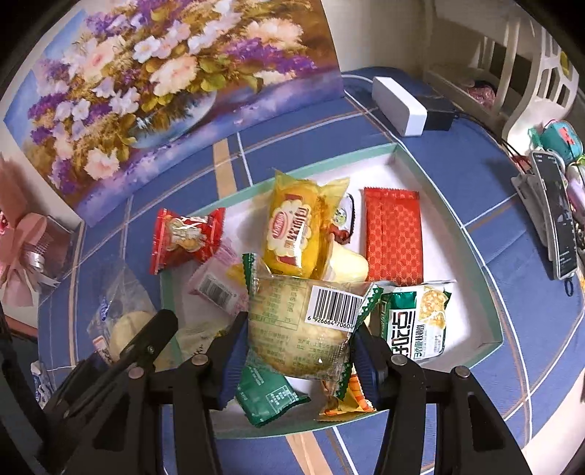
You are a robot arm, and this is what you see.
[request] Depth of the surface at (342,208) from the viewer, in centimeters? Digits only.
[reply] 19.7
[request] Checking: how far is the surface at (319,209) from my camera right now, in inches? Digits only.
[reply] 6.4
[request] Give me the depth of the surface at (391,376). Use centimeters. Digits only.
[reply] 6.9
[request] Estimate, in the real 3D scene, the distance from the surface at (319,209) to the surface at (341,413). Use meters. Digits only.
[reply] 0.158
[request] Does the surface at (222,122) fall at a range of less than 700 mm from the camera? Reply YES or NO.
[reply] YES.
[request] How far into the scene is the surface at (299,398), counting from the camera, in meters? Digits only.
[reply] 0.160
